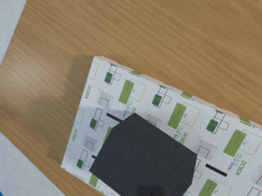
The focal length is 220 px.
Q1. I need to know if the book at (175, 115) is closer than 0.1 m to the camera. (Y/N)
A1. N

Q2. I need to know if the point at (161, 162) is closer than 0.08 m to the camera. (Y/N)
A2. N

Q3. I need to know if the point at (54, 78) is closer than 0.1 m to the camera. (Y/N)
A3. N

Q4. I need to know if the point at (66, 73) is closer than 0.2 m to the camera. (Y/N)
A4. N

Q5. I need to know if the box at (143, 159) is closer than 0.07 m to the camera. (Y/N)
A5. N

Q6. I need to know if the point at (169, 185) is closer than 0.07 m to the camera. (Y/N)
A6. N

